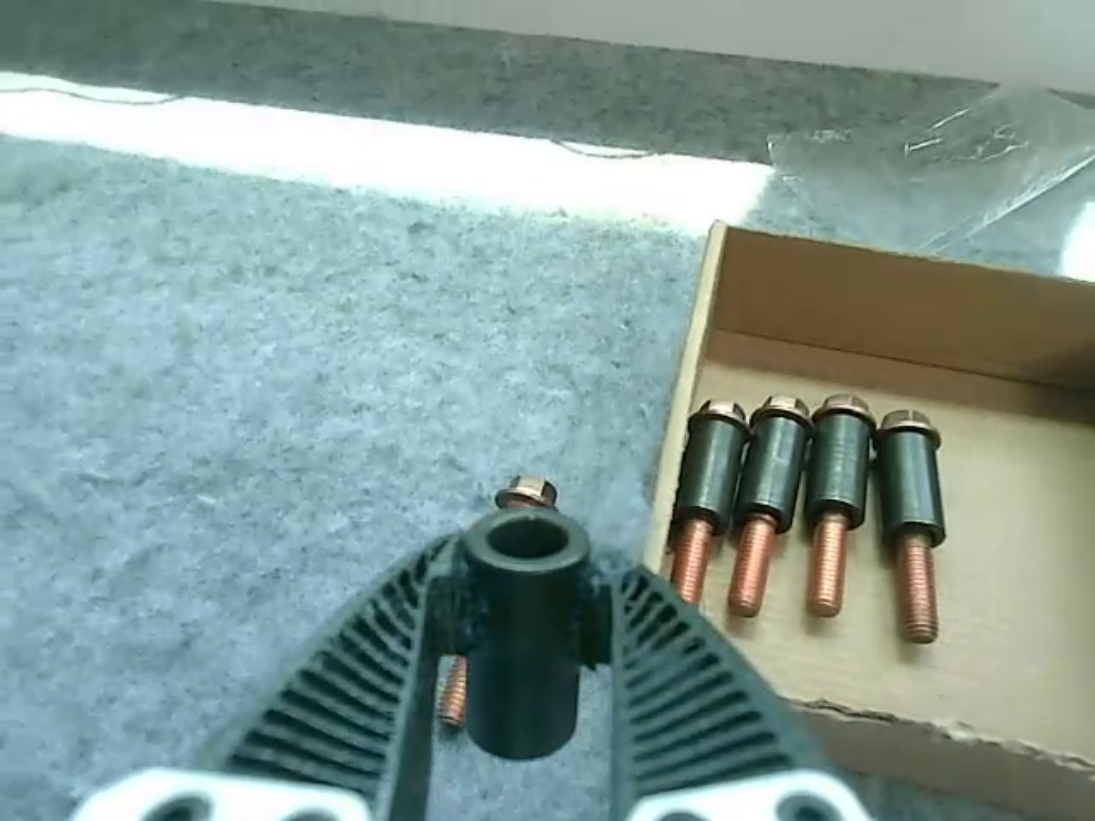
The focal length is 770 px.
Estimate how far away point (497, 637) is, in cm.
11.4
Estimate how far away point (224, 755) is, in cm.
7.9
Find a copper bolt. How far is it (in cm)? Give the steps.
Location: (758, 534)
Opposite edges: (741, 614), (763, 515)
Apparent size = sqrt((763 - 741)^2 + (614 - 515)^2) = 101 px
Actual size ≈ 3.1 cm
Depth = focal length * actual size / apparent size = 770 * 3.1 / 101 = 23.6 cm
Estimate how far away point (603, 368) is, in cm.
28.7
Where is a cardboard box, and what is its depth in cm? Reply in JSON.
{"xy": [1020, 611], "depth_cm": 22.9}
